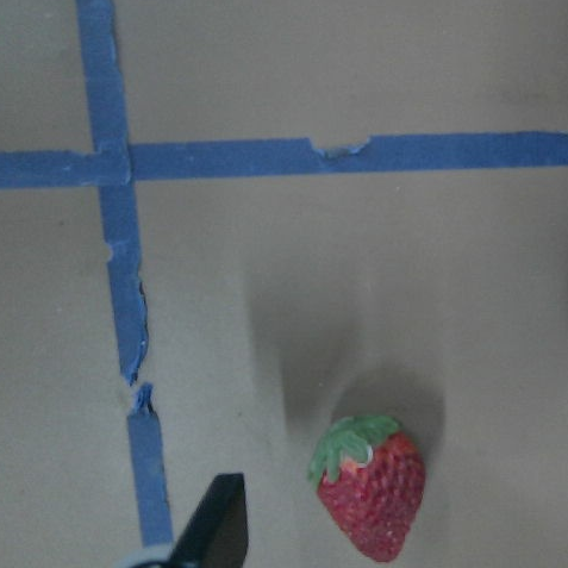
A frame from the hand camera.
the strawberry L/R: left
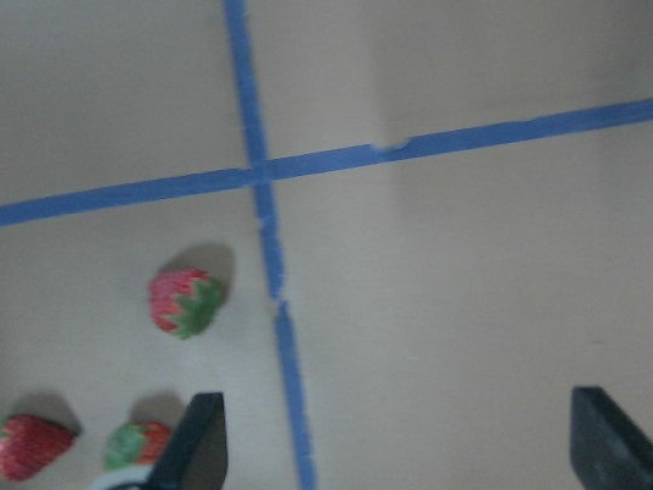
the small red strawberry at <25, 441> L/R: left
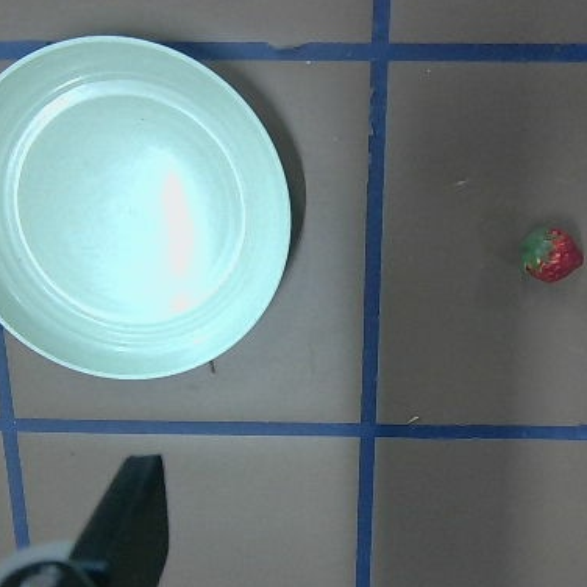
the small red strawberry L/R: right
